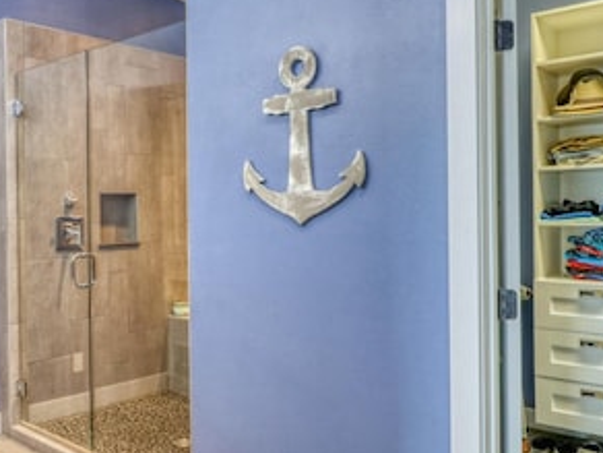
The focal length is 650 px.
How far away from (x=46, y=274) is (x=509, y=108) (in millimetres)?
2635

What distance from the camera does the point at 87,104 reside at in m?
3.49

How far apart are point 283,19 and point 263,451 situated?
58.7 inches

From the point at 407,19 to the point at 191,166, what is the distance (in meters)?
1.02

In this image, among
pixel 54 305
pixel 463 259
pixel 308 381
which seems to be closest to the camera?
pixel 463 259

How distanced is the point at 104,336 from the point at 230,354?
1.52m

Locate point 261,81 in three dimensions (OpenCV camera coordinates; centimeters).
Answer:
(-15, -51, 224)

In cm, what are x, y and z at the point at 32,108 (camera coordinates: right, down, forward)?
(-149, -65, 340)

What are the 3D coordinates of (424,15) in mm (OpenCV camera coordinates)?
(343, -604, 1870)

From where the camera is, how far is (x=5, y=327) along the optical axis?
11.4ft

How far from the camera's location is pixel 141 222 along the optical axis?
3835 millimetres

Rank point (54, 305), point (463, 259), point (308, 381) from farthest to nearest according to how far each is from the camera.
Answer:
point (54, 305), point (308, 381), point (463, 259)

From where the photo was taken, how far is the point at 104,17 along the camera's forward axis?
4059mm

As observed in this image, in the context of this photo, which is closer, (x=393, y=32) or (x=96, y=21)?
(x=393, y=32)

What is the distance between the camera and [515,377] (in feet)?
6.15

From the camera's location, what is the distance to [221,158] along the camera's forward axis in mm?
2382

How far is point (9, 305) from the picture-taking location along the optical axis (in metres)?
3.45

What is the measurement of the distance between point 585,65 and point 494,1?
76.9 inches

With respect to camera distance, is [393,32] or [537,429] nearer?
[393,32]

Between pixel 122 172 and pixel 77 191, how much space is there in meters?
0.30

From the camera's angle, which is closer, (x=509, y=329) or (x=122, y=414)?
(x=509, y=329)

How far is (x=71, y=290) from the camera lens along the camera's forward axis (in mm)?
3536

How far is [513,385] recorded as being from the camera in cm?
188
